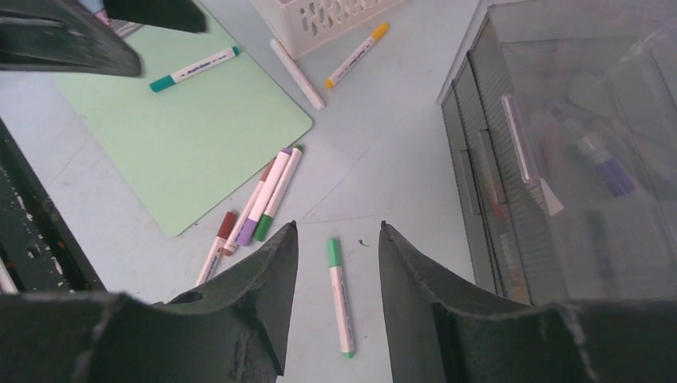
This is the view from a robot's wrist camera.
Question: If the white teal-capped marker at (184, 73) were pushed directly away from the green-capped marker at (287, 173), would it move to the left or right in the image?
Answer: Left

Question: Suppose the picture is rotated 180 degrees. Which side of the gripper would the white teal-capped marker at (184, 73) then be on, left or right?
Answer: Right

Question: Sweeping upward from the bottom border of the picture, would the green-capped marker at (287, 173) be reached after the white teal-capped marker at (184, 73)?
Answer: No

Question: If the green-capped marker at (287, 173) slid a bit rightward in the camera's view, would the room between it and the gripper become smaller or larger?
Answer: Smaller

